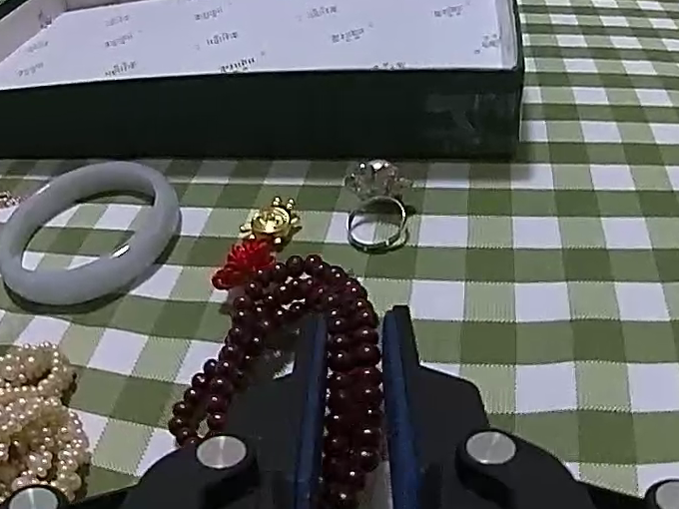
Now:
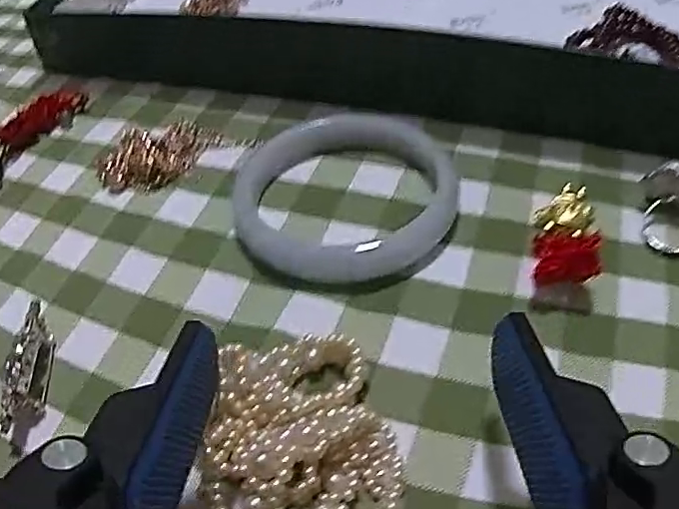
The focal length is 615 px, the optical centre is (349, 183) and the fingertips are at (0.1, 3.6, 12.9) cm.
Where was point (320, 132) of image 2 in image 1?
[72, 181]
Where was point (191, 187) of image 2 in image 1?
out of view
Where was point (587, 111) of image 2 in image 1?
[306, 129]
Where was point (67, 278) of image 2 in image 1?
out of view
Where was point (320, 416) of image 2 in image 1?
[14, 404]
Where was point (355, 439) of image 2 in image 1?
[45, 424]
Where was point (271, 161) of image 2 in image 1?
[33, 211]
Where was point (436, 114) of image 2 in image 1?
[188, 152]
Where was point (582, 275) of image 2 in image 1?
[256, 277]
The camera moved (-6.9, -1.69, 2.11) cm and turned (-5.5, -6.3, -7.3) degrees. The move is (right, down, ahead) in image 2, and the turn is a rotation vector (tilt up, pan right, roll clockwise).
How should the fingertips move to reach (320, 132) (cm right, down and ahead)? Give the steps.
Match in image 1: (72, 181)
Lens distortion: too large to triangulate
Estimated depth ≈ 21.0 cm
Right of the camera = (x - centre x) · depth / focal length = (320 - 349) · 21.0 / 615 = -1.0 cm
Down from the camera = (y - centre y) · depth / focal length = (132 - 183) · 21.0 / 615 = -1.7 cm
Offset = (right, down, depth) - fingertips = (-1.0, -1.7, 21.0) - (0.1, 3.6, 12.9) = (-1.1, -5.3, 8.1) cm
Is that point where the fingertips would close? no
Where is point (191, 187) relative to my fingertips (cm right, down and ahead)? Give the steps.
Match in image 1: out of view, so can't triangulate
Estimated depth ≈ 20.6 cm
Right of the camera = (x - centre x) · depth / focal length = (191 - 349) · 20.6 / 615 = -5.3 cm
Down from the camera = (y - centre y) · depth / focal length = (187 - 183) · 20.6 / 615 = 0.1 cm
Offset = (right, down, depth) - fingertips = (-5.3, 0.1, 20.6) - (0.1, 3.6, 12.9) = (-5.4, -3.5, 7.7) cm
Is that point where the fingertips would close? no
